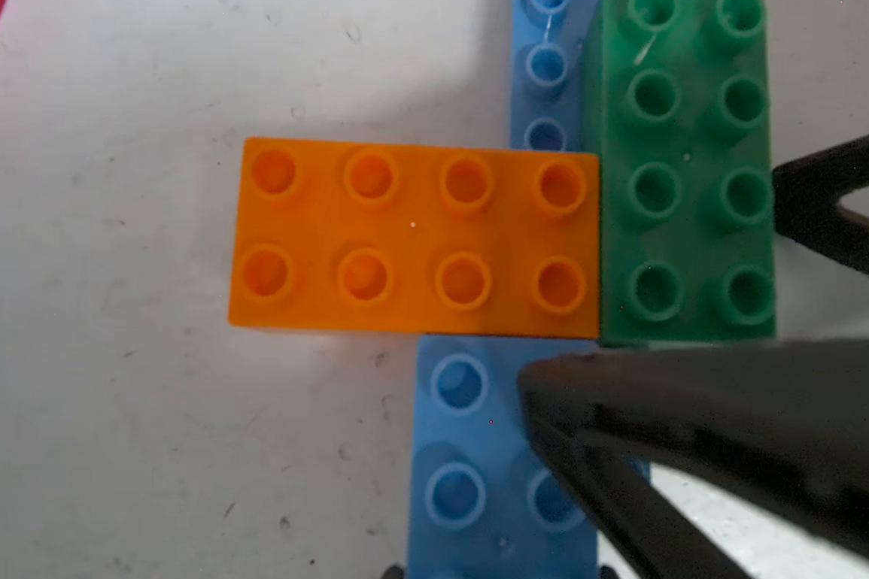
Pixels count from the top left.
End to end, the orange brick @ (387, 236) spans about 6.2 centimeters.
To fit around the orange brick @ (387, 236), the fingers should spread 3.1 centimeters.
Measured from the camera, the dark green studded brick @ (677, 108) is 8.9 centimeters away.
